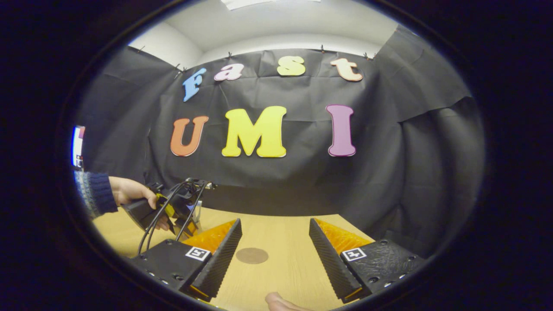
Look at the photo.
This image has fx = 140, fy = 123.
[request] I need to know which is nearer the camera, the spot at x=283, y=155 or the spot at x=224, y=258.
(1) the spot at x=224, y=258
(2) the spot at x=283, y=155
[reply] 1
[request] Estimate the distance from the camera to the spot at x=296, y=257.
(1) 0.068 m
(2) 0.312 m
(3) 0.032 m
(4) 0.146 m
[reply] 2
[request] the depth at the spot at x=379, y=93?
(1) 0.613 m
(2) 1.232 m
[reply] 1
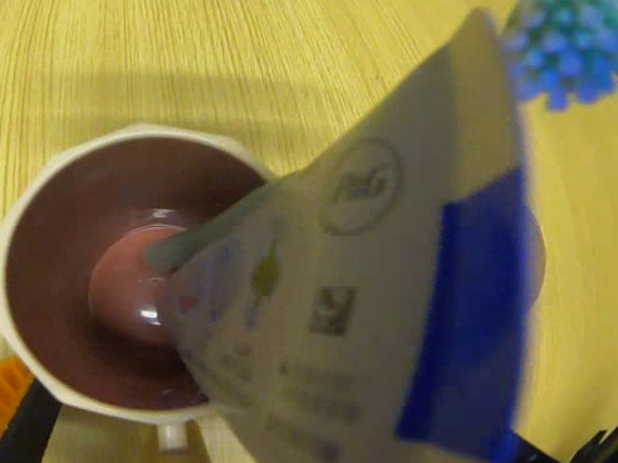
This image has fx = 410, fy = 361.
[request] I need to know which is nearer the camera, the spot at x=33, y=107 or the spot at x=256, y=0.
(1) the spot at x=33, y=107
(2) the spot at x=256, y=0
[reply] 1
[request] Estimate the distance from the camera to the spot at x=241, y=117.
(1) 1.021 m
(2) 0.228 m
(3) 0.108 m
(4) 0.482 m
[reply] 2
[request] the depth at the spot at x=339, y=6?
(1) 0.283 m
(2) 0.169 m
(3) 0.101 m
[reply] 1
